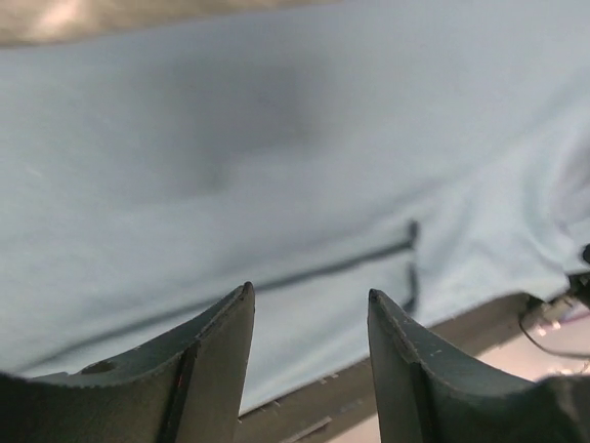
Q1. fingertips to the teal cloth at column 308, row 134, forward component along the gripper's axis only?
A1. approximately 82 mm

